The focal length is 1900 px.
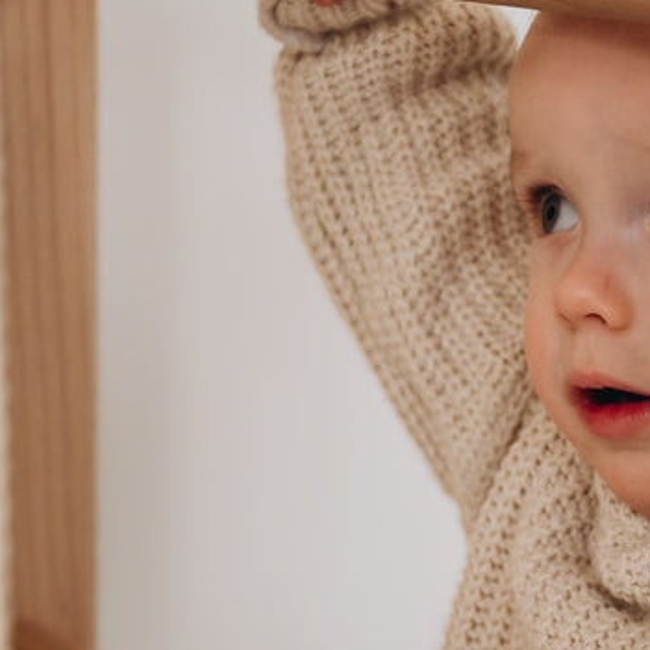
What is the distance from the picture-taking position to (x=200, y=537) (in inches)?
38.1

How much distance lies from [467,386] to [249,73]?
0.25 meters

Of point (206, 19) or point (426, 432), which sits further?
point (206, 19)

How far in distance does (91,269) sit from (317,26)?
17 centimetres

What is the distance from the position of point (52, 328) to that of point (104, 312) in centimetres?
7

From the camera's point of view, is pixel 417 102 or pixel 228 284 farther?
pixel 228 284

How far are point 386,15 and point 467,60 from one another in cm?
5

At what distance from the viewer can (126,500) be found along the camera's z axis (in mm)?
947

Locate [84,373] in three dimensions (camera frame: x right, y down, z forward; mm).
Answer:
(-110, 22, 868)

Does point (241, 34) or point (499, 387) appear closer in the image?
point (499, 387)

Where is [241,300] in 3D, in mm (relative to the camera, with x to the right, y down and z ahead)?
(-42, -12, 962)

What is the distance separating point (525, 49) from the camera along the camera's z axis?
26.6 inches

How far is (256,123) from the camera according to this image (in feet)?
3.11

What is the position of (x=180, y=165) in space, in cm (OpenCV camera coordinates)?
(-7, -8, 93)

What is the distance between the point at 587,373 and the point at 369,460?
1.26 feet

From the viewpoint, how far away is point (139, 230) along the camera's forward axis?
3.03 ft

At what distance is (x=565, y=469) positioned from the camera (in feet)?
2.37

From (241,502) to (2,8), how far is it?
292 mm

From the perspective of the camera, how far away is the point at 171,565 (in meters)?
0.96

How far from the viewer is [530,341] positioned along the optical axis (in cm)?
68

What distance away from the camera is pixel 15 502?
34.2 inches
